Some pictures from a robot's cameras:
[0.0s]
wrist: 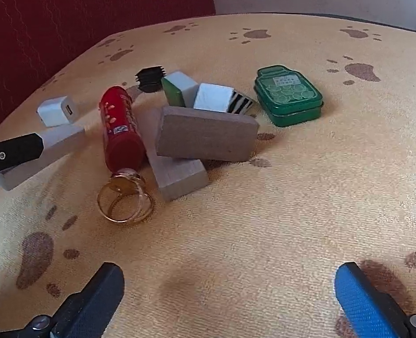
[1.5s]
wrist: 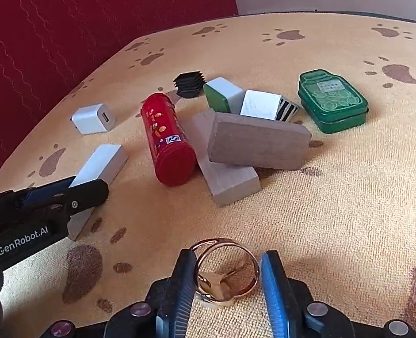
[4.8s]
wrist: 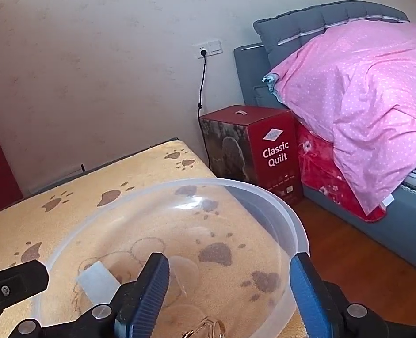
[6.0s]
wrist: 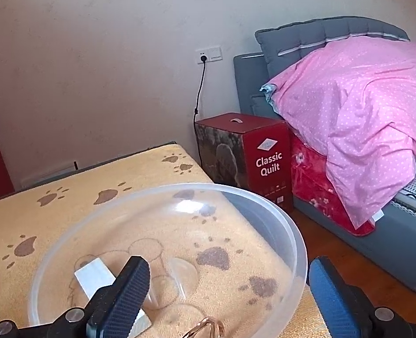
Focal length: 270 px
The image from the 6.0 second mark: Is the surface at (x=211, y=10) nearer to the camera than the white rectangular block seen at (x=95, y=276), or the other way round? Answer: The white rectangular block seen at (x=95, y=276)
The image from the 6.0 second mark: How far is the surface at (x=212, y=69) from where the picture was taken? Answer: 65.1 inches
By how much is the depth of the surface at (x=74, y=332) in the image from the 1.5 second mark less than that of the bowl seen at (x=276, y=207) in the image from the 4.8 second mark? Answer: 6.0 inches
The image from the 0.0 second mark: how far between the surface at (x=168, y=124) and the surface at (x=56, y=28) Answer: 20.1 inches
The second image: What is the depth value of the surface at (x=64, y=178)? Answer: 9.9 inches
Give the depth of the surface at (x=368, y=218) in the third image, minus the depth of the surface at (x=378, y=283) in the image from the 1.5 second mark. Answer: 35.0 inches
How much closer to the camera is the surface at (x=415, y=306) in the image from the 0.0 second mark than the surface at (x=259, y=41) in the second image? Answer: 10.0 inches
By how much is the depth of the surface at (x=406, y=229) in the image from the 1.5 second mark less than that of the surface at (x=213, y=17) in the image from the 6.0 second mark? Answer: 56.5 inches
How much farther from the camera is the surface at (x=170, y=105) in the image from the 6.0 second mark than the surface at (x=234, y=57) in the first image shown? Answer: 52.4 inches
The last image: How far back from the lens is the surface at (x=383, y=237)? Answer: 35.1 inches
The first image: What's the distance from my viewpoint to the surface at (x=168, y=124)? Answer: 6.1 inches
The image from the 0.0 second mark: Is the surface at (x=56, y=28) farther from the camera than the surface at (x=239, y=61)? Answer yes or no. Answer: Yes
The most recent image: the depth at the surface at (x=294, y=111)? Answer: 51.8 inches
